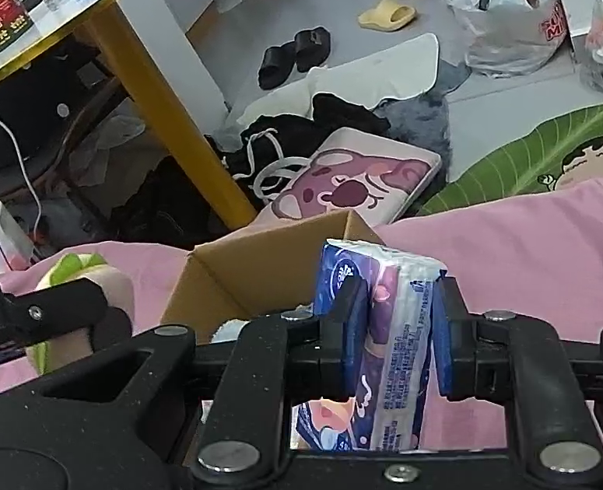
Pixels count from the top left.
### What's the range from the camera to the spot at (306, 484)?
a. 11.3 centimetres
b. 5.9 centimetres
b.

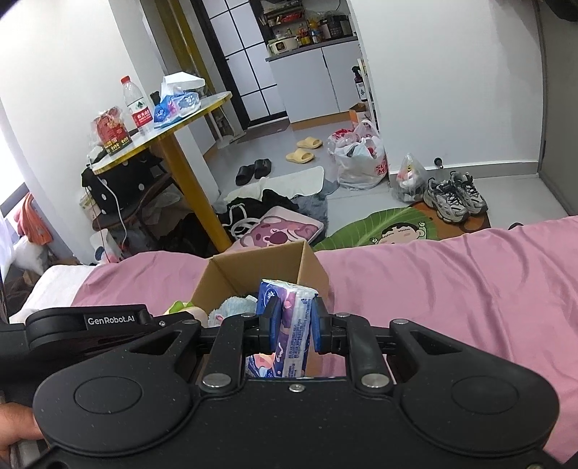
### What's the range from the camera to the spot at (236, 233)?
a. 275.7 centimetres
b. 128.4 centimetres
b.

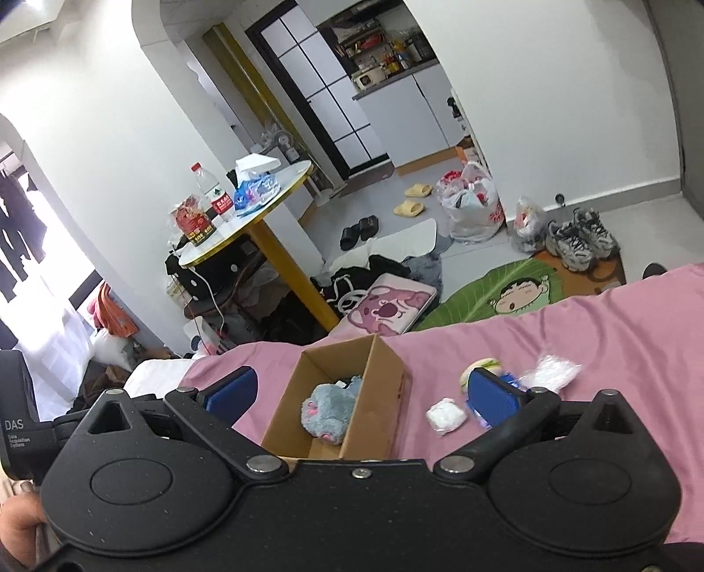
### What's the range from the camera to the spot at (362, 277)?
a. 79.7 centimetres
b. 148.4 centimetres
b.

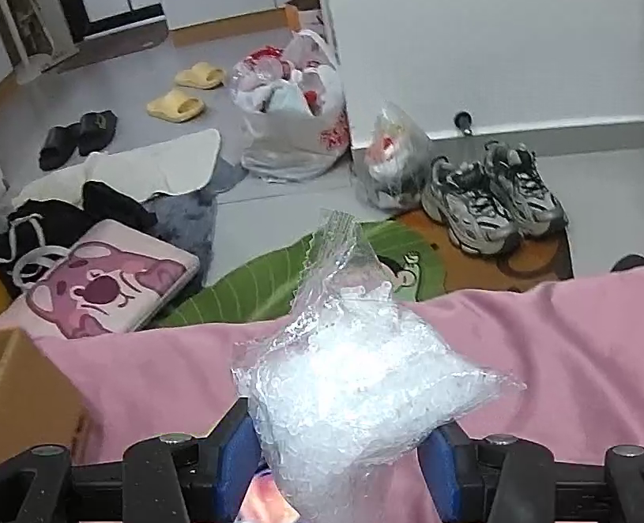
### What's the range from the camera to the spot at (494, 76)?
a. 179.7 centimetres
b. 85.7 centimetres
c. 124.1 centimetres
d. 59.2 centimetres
c.

